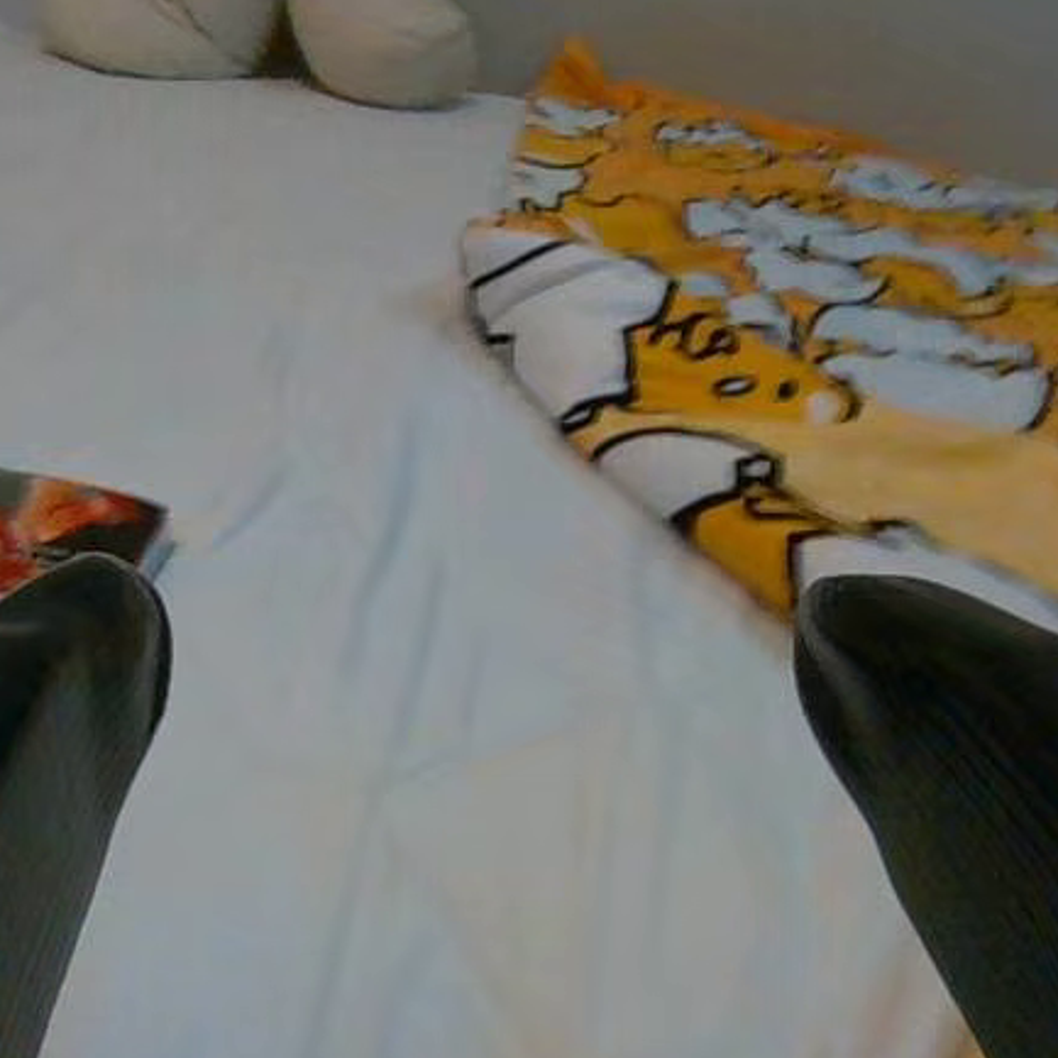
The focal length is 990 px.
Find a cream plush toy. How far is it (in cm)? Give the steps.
Pixel: (182, 6)
Edges: (42, 20), (467, 20)
Size in pixels = 467 − 42 = 425 px
Actual size ≈ 43.6 cm
Distance from the camera = focal length × actual size / size in pixels = 990 × 43.6 / 425 = 101.6 cm
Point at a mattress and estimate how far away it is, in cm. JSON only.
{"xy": [487, 827], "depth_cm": 27.2}
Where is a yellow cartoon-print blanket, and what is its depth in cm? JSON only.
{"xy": [932, 445], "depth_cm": 43.4}
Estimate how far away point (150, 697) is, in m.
0.100
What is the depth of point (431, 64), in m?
0.980
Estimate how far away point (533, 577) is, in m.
0.368
